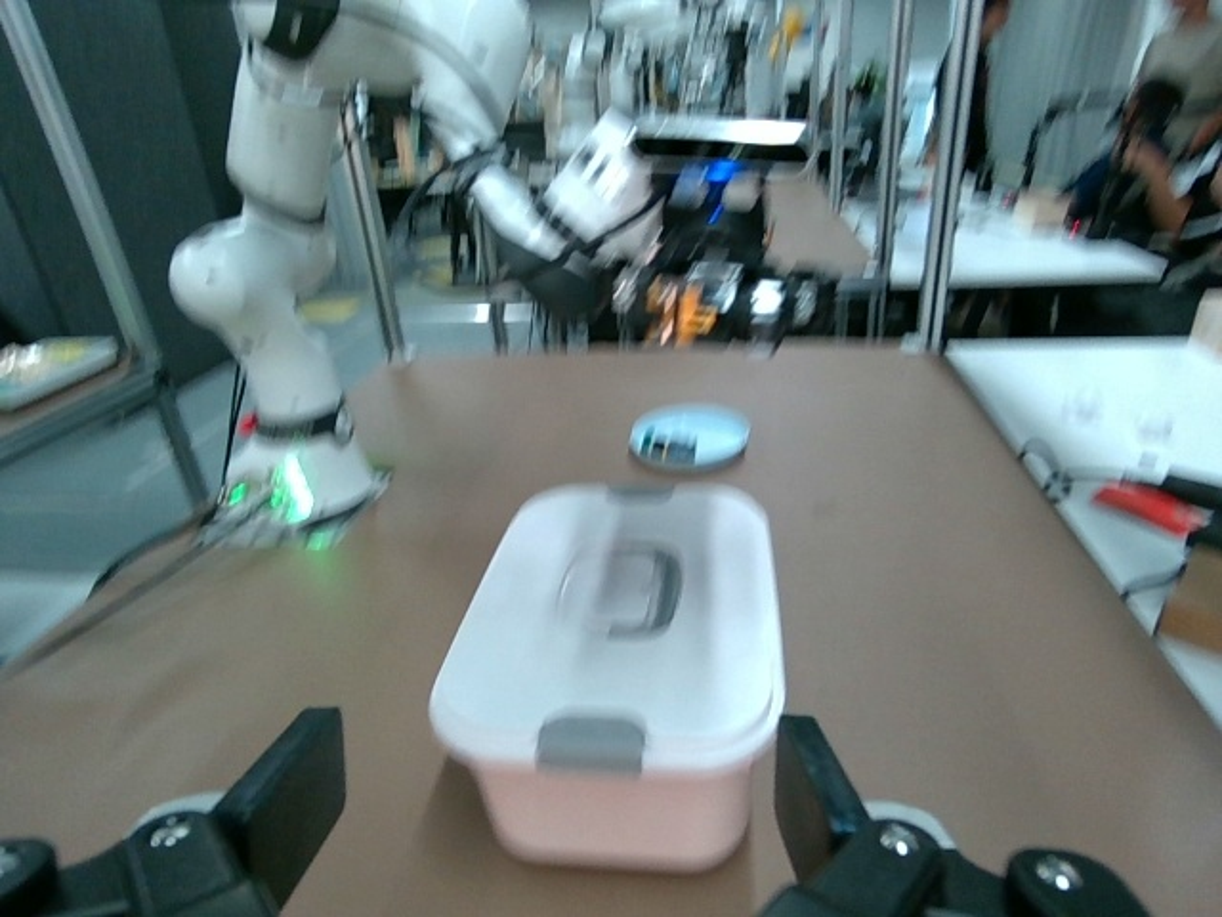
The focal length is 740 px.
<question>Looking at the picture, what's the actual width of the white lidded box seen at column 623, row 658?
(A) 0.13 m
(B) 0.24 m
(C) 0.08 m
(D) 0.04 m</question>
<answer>B</answer>
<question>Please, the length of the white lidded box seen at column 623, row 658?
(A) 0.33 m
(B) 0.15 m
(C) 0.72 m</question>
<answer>A</answer>
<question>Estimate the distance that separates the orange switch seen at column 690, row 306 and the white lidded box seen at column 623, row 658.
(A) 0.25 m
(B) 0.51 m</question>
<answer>A</answer>
